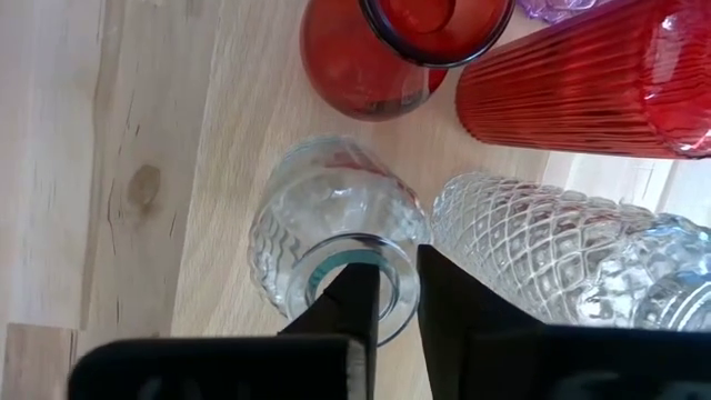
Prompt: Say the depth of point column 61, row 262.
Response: 8.8 inches

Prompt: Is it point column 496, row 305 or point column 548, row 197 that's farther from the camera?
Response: point column 548, row 197

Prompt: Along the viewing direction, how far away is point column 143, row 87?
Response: 8.4 inches

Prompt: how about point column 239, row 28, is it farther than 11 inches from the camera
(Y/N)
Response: N

